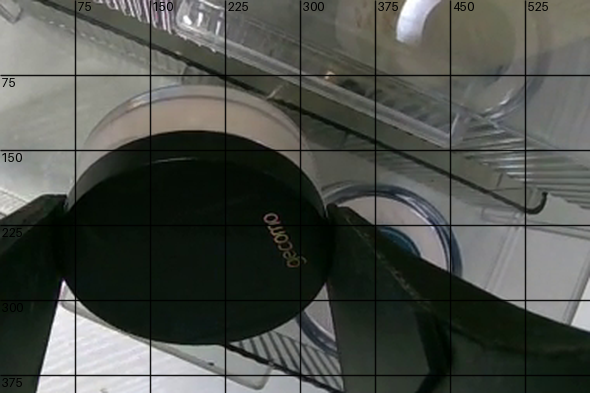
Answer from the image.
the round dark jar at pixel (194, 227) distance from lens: 13.0 cm.
